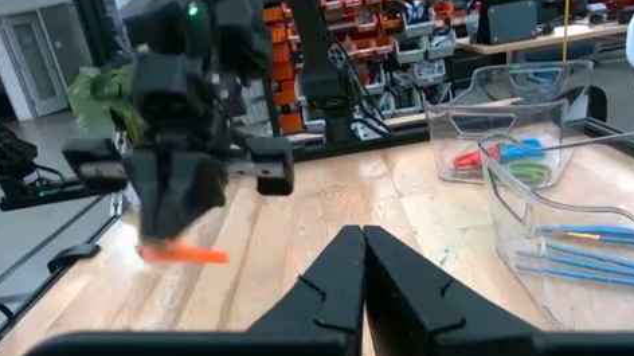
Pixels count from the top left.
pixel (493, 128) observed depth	0.54 m
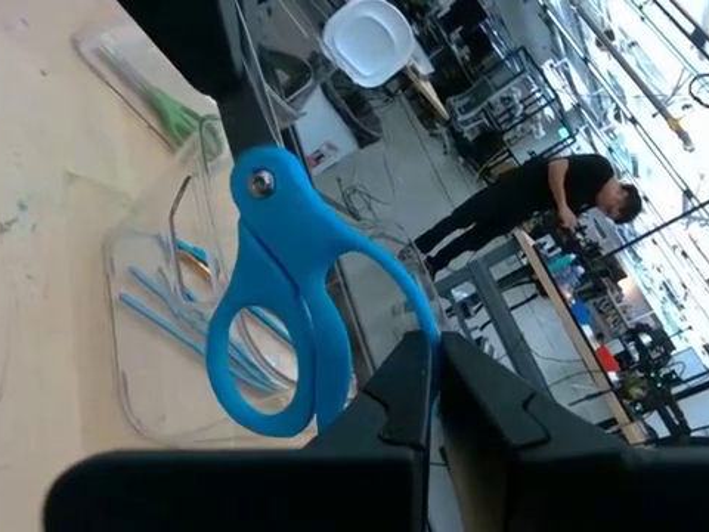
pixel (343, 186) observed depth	3.10 m
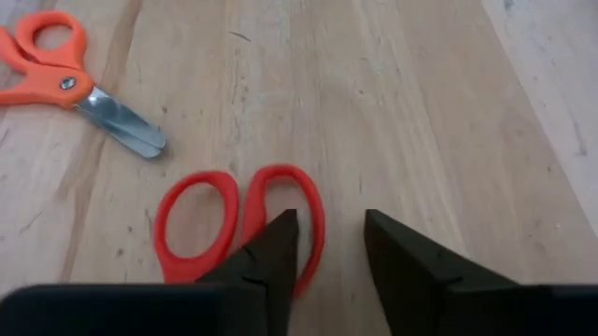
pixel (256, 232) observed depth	0.09 m
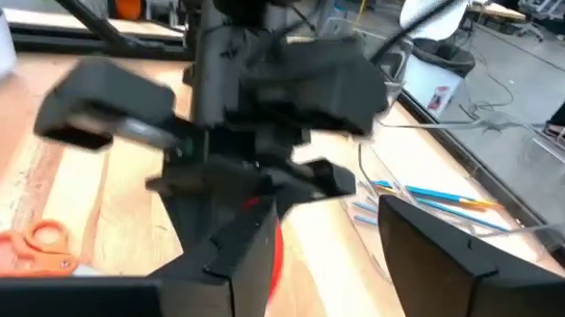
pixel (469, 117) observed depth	2.63 m
